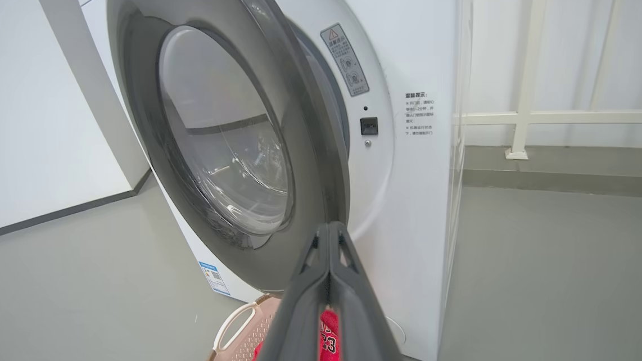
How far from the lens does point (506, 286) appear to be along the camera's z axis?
0.641 m

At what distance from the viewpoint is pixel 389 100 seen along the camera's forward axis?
320mm

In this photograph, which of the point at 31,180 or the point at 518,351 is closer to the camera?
the point at 518,351

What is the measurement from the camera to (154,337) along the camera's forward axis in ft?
2.261

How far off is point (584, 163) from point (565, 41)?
0.420 metres

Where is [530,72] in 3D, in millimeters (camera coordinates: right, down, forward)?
(703, -362, 926)

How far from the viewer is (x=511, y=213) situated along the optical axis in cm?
87.3

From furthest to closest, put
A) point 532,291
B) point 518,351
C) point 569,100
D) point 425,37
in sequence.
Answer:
1. point 569,100
2. point 532,291
3. point 518,351
4. point 425,37

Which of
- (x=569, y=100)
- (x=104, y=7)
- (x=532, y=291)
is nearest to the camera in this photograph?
(x=104, y=7)

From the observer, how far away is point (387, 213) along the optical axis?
0.383m

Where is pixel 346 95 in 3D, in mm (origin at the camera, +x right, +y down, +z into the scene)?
(32, -106, 350)

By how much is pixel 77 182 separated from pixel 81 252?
564mm

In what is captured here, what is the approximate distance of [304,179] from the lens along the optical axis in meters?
0.262

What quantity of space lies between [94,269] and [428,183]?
121.9cm

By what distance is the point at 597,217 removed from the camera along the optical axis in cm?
78.6

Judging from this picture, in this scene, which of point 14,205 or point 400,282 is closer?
point 400,282

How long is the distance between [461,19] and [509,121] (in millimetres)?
932

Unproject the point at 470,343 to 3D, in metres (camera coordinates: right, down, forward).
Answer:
(0.296, 0.322, 0.537)

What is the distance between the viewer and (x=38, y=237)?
135.3 centimetres

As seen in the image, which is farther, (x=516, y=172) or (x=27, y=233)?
(x=27, y=233)

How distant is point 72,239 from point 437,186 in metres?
1.623

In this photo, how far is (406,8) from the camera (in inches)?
10.51

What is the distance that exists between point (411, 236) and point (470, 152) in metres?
0.906
